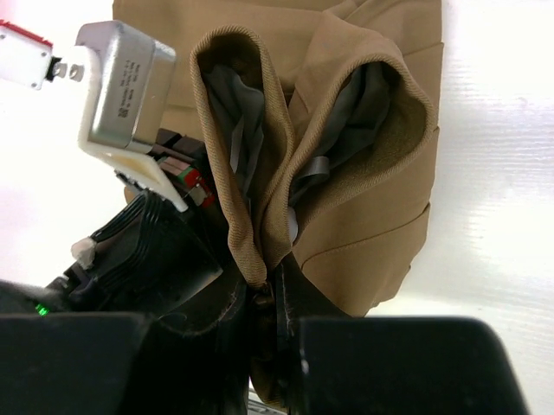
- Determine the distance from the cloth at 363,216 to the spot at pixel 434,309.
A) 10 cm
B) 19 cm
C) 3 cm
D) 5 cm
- A) 10 cm
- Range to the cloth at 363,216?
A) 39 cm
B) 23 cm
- B) 23 cm
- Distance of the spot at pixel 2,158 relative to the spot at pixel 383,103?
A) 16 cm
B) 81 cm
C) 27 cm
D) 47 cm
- D) 47 cm
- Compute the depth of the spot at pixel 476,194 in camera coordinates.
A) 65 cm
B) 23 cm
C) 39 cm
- B) 23 cm
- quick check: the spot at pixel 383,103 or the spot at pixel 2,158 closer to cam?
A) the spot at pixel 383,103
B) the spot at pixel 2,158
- A) the spot at pixel 383,103
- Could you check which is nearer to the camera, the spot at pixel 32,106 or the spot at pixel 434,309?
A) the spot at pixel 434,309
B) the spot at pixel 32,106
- A) the spot at pixel 434,309
